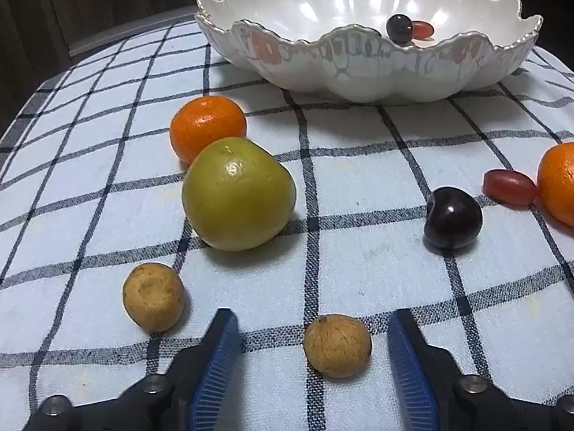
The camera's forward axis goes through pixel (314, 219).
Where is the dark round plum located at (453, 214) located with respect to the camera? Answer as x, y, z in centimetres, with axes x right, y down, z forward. (5.9, -0.5, 14.1)
